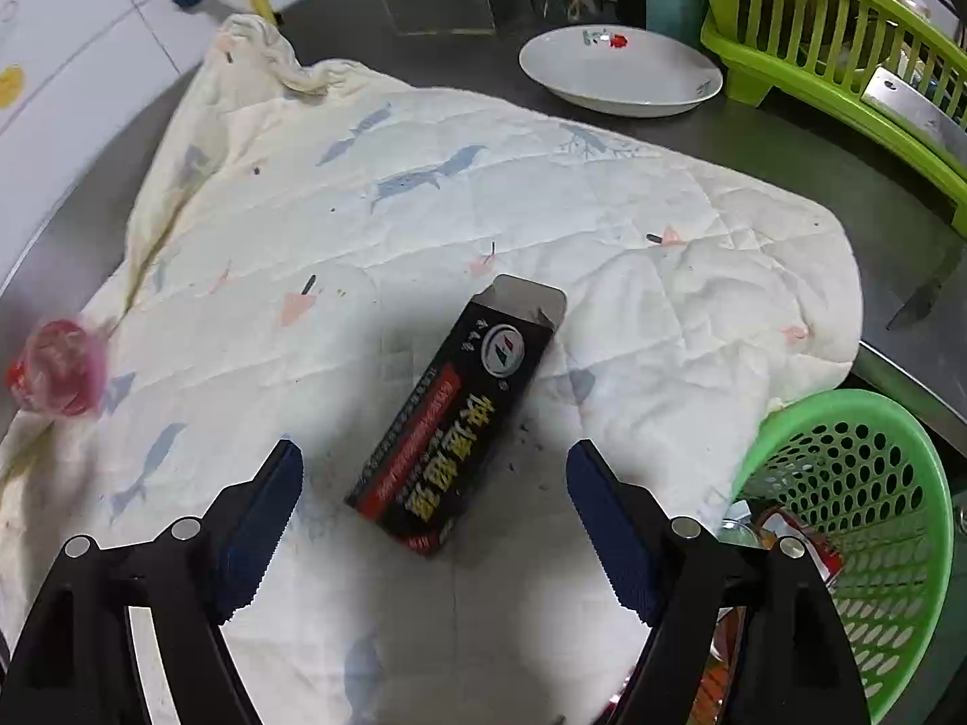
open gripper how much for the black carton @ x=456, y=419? 4.2 cm
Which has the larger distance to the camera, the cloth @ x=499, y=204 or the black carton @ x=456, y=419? the cloth
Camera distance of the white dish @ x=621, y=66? 30.5 cm
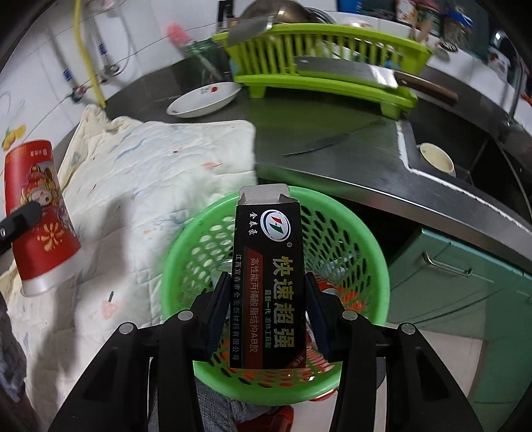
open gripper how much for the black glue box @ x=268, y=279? 4.1 cm
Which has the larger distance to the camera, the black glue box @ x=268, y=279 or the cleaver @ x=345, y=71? the cleaver
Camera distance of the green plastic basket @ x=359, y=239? 23.1 cm
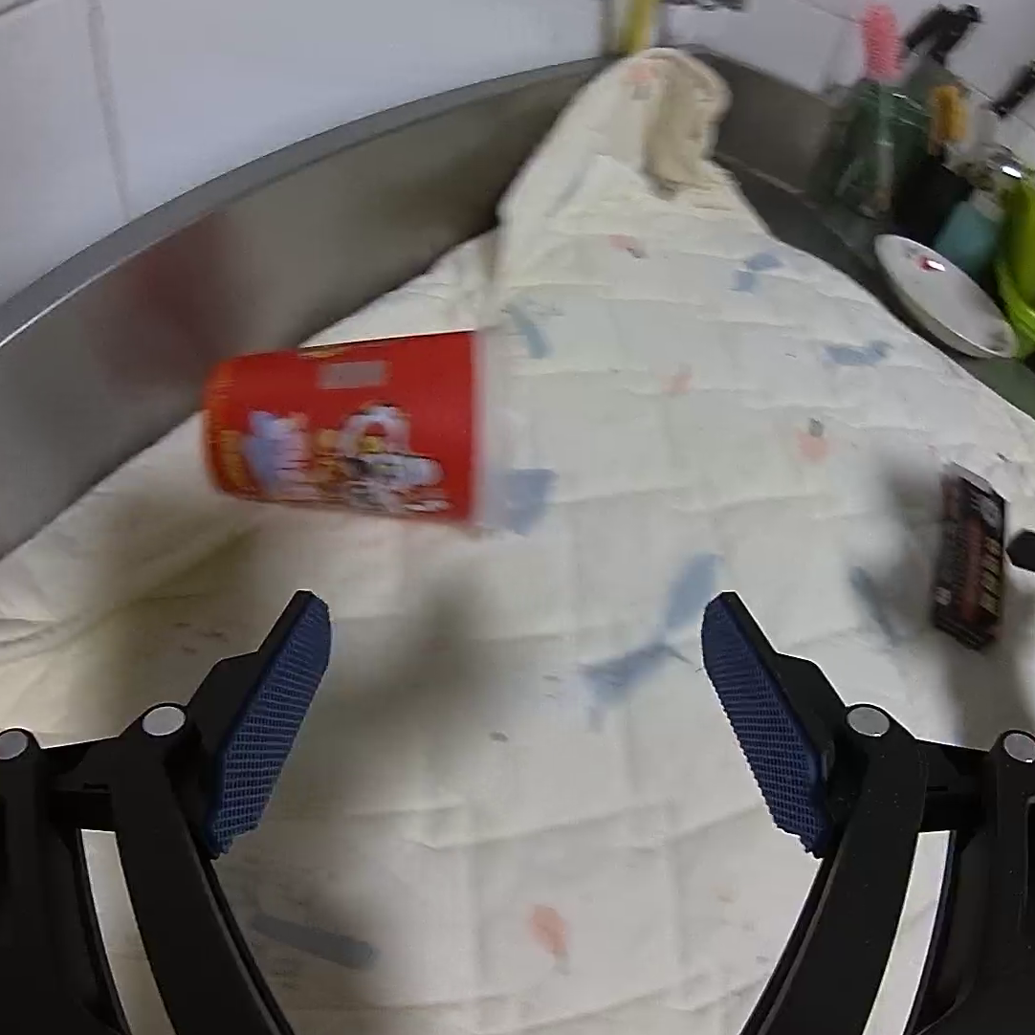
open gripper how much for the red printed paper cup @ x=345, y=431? 6.1 cm
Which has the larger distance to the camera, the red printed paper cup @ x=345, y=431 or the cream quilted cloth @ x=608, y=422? the cream quilted cloth
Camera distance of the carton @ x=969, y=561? 25.9 cm
